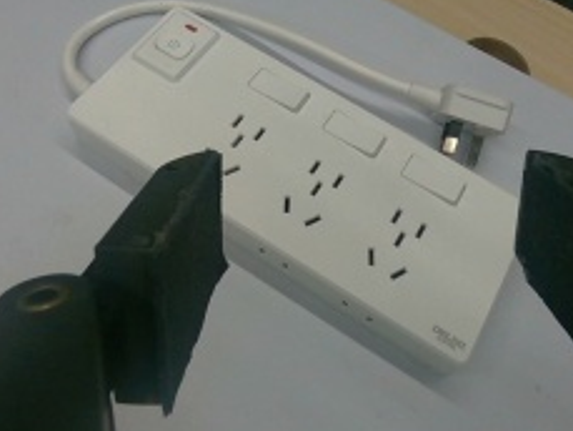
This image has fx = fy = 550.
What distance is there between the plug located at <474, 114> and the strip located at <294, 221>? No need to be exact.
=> 10 centimeters
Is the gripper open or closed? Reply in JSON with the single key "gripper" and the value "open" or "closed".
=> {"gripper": "open"}
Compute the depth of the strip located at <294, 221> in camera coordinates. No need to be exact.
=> 24 centimeters
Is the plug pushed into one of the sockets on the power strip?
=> No, it isn't.
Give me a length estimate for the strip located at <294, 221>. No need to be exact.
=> 21 centimeters
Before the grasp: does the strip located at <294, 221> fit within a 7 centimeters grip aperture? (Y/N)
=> N
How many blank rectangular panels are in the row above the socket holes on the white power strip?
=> Three
